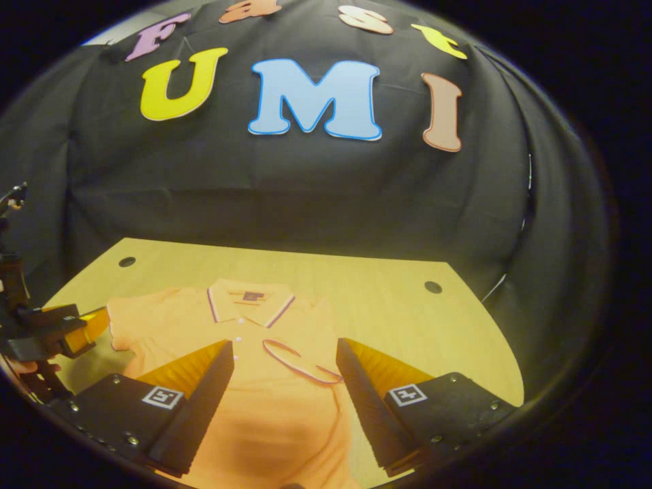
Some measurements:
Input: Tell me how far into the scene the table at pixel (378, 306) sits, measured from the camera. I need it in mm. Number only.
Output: 414
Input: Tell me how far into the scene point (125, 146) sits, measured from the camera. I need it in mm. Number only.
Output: 360
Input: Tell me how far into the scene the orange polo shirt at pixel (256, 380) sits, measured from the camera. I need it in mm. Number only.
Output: 225
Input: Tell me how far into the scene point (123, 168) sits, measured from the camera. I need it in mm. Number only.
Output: 388
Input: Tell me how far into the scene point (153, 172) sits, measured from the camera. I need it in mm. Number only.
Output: 424
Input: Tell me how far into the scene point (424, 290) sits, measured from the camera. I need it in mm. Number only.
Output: 485
